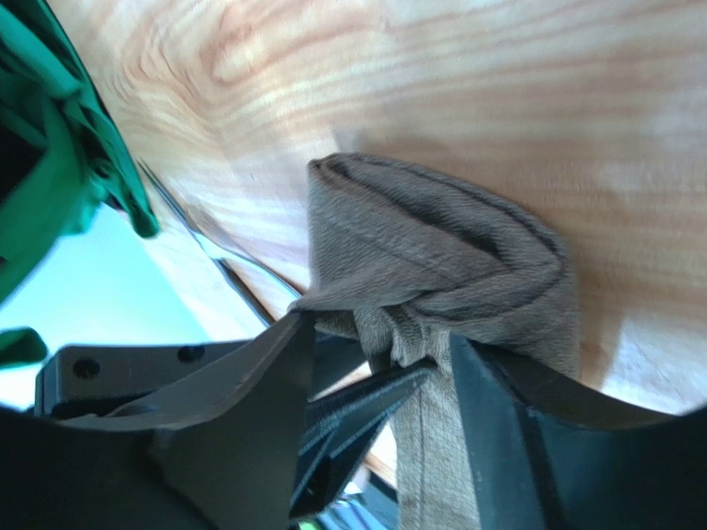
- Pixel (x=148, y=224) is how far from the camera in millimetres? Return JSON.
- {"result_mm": 501}
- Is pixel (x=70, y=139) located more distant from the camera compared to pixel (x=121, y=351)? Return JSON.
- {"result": true}
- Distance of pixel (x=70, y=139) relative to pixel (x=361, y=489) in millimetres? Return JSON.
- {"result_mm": 415}
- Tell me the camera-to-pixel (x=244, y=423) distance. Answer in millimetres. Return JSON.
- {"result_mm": 84}
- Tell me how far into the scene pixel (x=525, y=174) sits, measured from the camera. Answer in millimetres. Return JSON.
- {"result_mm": 105}
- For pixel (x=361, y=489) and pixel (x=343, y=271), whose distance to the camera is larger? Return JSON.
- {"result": "pixel (x=361, y=489)"}
